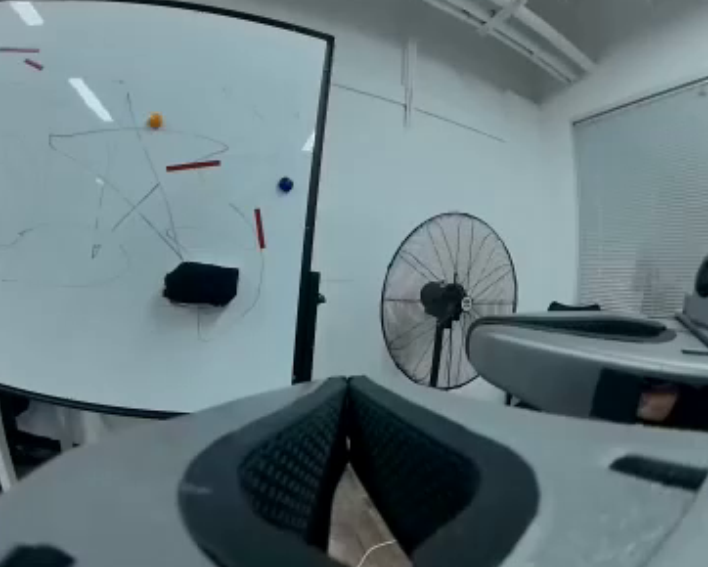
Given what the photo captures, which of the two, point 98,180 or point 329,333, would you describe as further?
point 329,333

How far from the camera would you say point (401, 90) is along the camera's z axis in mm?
1562

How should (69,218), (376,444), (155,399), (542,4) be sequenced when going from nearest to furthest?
(376,444)
(69,218)
(155,399)
(542,4)

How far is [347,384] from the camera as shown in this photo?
4.42 inches

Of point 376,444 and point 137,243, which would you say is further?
point 137,243

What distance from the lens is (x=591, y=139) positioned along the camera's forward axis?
1.710 m

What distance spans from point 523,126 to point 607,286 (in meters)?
1.376

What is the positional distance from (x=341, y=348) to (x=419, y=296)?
514mm

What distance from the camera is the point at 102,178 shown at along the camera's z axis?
0.432m

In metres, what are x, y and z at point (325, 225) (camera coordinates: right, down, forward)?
(-0.144, -0.293, 1.474)

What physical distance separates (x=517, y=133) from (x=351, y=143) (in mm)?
1448

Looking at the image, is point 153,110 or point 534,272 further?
point 534,272

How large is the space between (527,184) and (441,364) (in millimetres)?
1582

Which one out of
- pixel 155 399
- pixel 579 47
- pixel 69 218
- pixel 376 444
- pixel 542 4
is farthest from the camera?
pixel 579 47

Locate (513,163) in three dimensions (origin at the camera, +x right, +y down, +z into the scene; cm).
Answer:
(121.4, -86.9, 195.4)

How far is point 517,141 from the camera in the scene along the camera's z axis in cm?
196.4

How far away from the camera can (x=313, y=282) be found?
2.021 feet

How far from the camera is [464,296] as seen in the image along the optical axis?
52.68 inches

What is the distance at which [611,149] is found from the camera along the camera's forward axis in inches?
62.71

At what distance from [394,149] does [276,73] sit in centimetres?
116.1

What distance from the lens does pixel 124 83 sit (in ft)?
1.357

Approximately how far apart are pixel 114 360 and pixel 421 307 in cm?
119.1

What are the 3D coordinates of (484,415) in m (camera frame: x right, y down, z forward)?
(0.037, 0.039, 0.080)
